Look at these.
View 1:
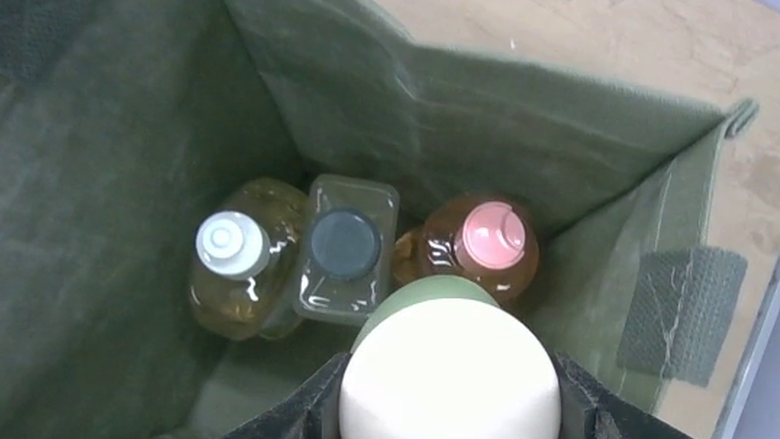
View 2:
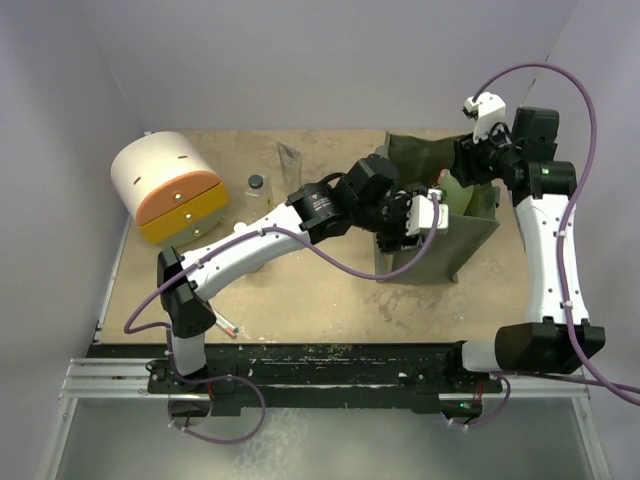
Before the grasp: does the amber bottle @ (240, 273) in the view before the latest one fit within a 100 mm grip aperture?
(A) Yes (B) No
A
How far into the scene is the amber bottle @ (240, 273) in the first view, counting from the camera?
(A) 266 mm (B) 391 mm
A
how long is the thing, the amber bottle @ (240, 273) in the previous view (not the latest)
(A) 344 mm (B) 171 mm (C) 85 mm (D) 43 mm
C
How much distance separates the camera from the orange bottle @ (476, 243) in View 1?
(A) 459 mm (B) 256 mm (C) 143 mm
B
